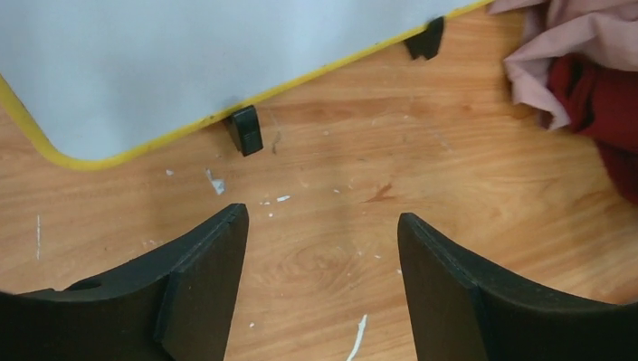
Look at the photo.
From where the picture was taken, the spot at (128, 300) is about 6.2 cm away.
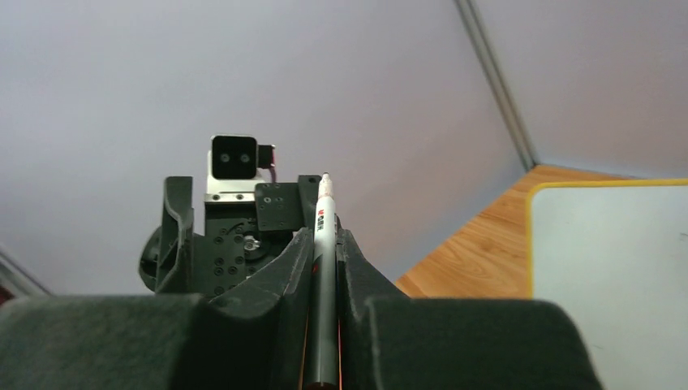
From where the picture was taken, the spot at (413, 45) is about 76.0 cm away.
